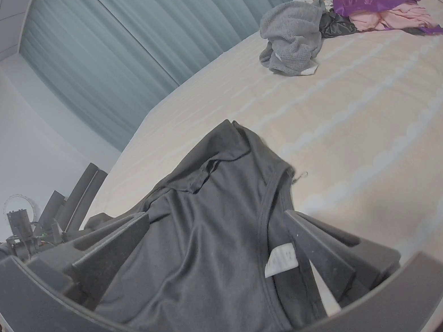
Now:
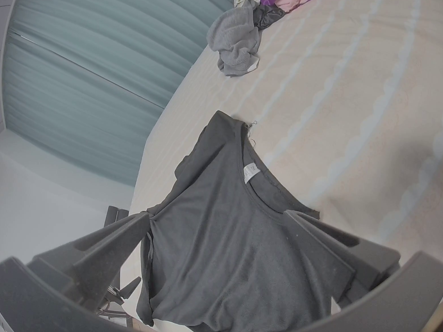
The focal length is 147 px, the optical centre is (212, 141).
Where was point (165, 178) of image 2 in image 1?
[154, 161]
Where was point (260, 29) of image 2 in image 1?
[323, 36]
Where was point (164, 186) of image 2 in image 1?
[150, 169]
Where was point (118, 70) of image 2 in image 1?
[147, 31]
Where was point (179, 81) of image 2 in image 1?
[205, 63]
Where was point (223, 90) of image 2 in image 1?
[260, 85]
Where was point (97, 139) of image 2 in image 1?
[101, 93]
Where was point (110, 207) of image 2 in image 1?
[90, 164]
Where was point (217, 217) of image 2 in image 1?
[206, 252]
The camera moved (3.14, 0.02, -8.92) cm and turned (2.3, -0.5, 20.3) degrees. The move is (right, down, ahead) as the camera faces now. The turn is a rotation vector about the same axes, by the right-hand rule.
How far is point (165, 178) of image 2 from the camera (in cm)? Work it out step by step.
In image 1: (154, 161)
Lens distortion: small
Corrected for the turn = (154, 161) rotated by (-2.3, 0.5, -20.3) degrees = (167, 186)
Disparity in y = 186 - 178 = 8 px, too small to triangulate
Estimated depth ≈ 51.3 cm
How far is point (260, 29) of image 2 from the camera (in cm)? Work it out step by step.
In image 1: (323, 36)
Lens distortion: too large to triangulate
Estimated depth ≈ 38.1 cm
